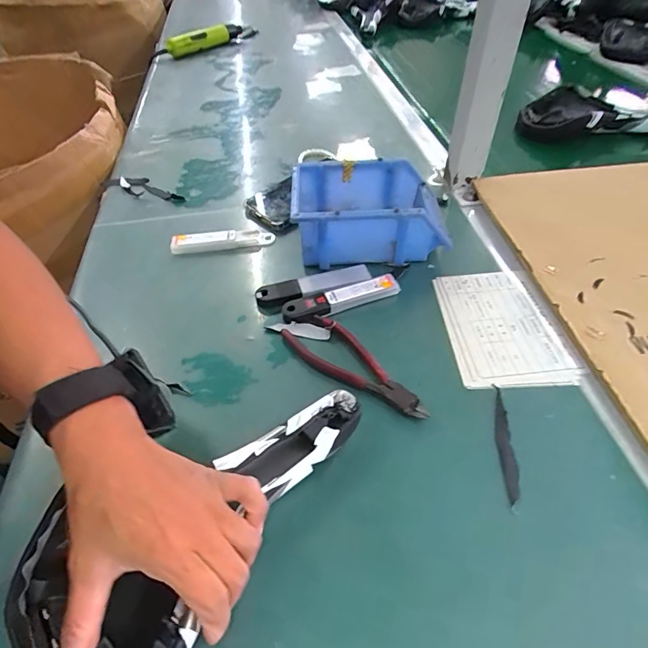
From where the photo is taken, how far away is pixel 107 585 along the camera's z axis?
0.235 meters

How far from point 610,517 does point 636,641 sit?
0.244 feet

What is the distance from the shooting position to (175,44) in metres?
1.046

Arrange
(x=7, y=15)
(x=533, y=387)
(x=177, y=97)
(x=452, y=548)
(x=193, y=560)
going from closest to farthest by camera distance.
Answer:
(x=193, y=560) < (x=452, y=548) < (x=533, y=387) < (x=177, y=97) < (x=7, y=15)

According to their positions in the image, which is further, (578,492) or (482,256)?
(482,256)

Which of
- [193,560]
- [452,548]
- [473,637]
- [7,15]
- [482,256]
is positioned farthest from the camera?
[7,15]

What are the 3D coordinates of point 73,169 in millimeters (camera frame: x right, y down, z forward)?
(-386, -238, 647)

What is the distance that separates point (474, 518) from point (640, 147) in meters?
0.721

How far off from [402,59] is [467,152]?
320 millimetres

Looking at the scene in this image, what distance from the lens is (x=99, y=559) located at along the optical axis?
233 millimetres

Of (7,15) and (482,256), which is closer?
(482,256)

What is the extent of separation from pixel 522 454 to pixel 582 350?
0.128m

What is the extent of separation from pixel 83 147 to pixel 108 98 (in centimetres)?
21.2

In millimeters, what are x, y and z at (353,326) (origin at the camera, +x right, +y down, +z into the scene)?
(30, 3, 436)

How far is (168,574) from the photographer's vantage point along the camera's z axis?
23.3 centimetres

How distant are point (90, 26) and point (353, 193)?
137.1cm

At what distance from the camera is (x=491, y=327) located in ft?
1.413

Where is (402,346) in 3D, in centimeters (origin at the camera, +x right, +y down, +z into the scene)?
(7.9, 2.2, 42.1)

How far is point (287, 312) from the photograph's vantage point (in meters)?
0.442

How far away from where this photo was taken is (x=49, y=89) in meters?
0.969

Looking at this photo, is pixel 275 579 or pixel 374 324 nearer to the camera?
pixel 275 579

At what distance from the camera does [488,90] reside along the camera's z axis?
2.036ft

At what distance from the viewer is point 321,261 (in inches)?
19.37
